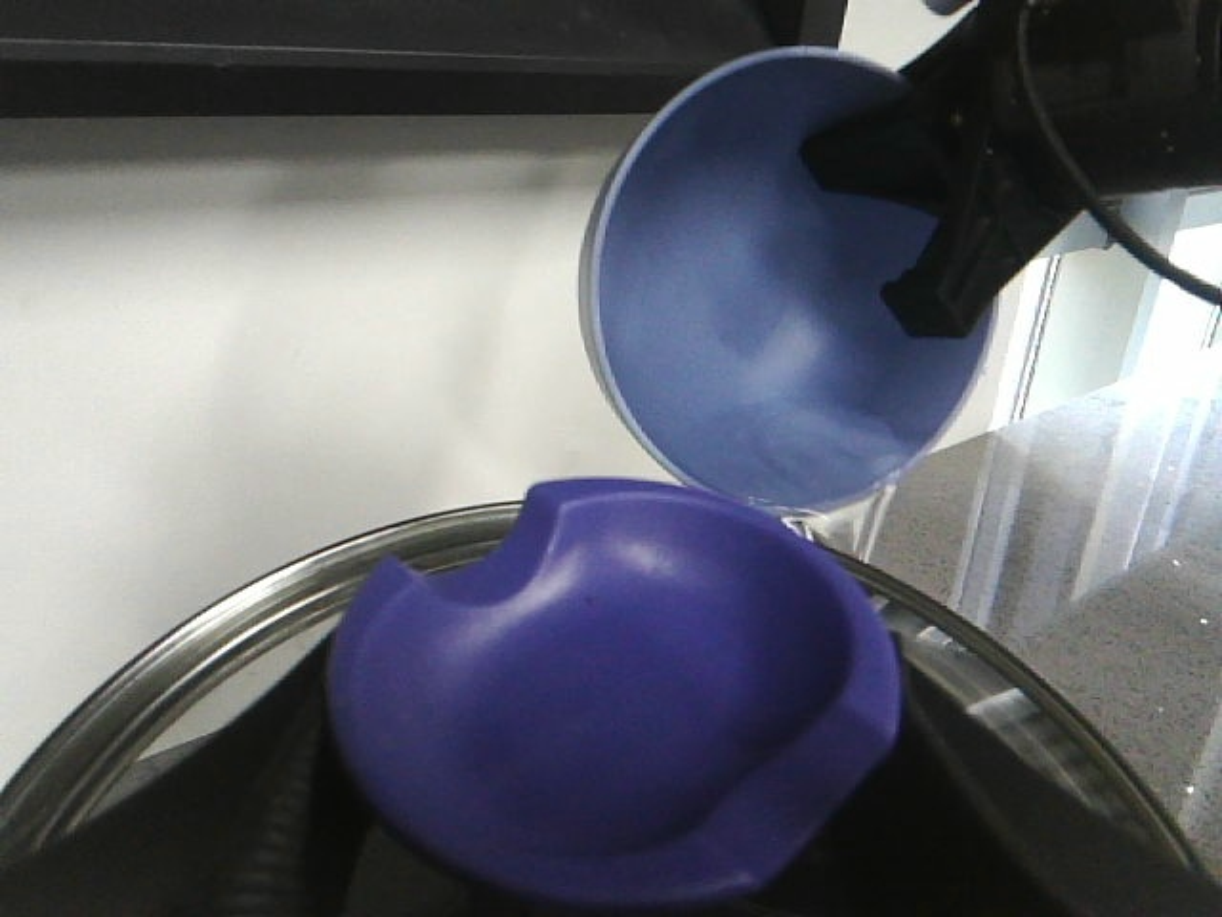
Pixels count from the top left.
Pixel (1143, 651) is 0 centimetres above the countertop.
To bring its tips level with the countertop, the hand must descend 27 centimetres.
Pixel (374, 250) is 24 centimetres above the countertop.
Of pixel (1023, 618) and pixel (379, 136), pixel (1023, 618) is lower.
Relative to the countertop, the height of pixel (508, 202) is 26 centimetres.
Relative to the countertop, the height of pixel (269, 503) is 12 centimetres.
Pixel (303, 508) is 11 centimetres above the countertop.
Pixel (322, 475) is 13 centimetres above the countertop.
